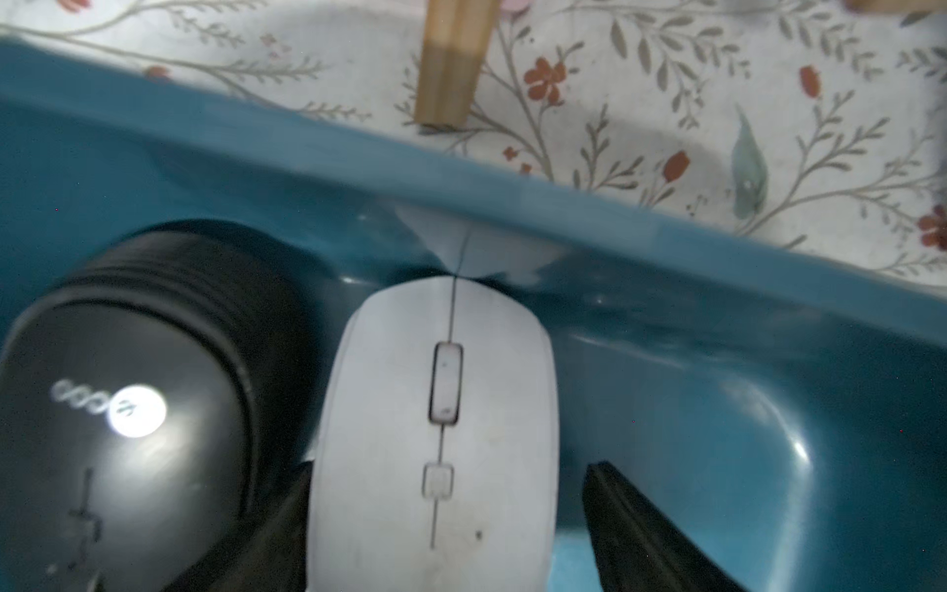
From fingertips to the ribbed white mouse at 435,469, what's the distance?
The gap from the gripper tips to the ribbed white mouse at 435,469 is around 1.1in.

